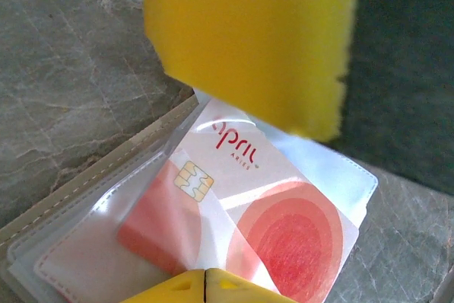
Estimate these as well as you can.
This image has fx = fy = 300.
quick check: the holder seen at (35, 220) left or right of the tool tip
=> Left
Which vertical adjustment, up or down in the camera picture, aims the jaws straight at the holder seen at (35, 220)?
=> Up
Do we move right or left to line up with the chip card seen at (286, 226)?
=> Right
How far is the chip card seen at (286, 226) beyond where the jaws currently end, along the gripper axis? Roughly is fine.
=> Approximately 2 centimetres
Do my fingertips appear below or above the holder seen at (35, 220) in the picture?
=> Below
